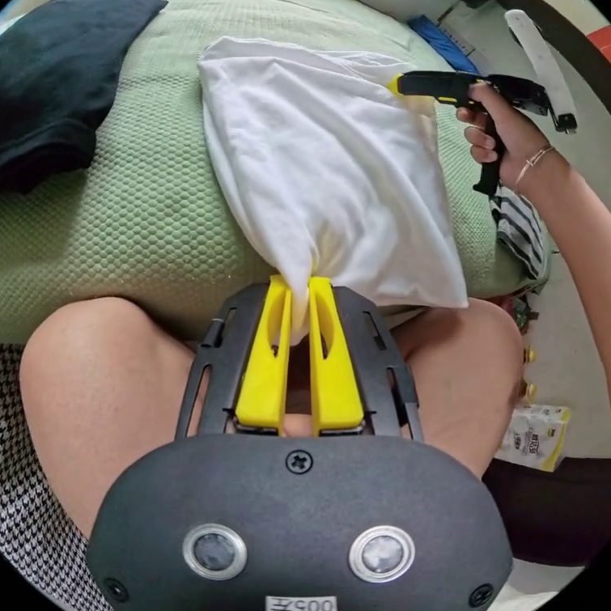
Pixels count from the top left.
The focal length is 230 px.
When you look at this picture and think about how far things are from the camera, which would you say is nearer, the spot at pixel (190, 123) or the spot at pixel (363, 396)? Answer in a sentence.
The closer one is the spot at pixel (363, 396).

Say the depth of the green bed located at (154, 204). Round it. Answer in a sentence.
I'd estimate 14 cm.

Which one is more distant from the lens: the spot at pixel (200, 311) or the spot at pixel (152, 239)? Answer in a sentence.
The spot at pixel (200, 311) is the farther one.

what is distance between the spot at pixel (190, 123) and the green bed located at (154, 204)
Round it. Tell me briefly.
Somewhere around 9 cm.

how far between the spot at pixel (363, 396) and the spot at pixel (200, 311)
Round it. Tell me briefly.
Close to 16 cm.

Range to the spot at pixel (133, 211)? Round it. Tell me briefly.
Roughly 14 cm.

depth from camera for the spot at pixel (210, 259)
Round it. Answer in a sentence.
The depth is 16 cm.

